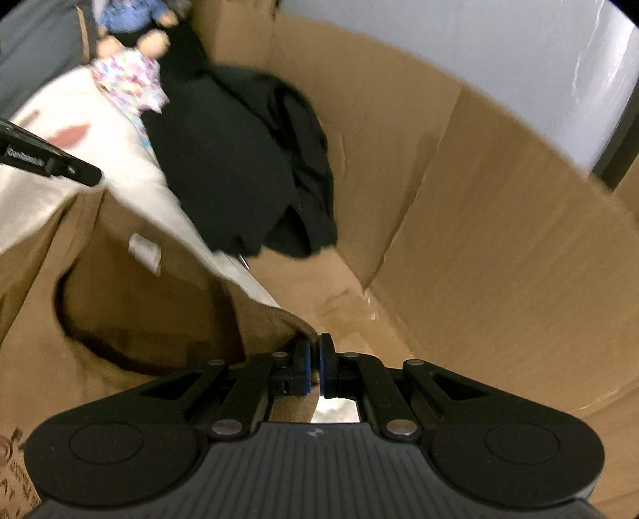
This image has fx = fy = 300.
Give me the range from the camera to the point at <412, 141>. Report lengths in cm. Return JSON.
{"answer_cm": 29.1}
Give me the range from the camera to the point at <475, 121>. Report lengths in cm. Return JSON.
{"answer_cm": 21.8}
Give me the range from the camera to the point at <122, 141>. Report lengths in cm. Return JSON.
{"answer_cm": 33.1}
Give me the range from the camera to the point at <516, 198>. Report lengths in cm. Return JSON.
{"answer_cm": 21.1}
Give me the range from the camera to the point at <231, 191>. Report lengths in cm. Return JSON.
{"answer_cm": 32.5}
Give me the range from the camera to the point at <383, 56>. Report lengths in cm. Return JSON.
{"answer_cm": 27.9}
